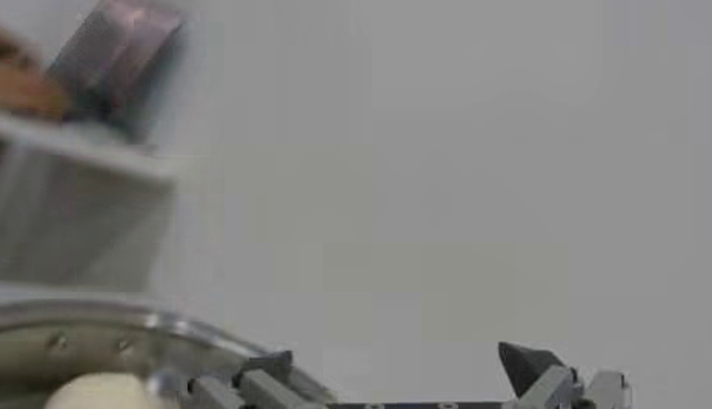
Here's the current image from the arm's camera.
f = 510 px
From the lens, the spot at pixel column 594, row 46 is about 525mm away.
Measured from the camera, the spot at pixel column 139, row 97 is 1054mm away.
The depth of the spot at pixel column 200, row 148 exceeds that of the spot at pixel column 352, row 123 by 198mm.
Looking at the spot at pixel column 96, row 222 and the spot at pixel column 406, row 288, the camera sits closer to the spot at pixel column 406, row 288.
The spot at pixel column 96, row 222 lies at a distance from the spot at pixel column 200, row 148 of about 329mm.
